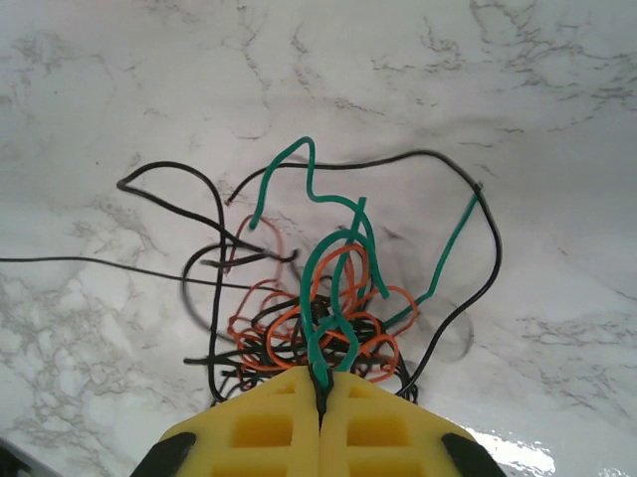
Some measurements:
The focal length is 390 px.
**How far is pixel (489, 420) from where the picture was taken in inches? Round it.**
8

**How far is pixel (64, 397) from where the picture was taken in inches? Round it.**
13

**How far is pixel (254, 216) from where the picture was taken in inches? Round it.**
10

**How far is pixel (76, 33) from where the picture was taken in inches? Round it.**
13

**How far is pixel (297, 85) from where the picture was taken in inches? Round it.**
9

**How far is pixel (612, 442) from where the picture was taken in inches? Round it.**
7

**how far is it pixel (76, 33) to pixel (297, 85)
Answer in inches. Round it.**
9

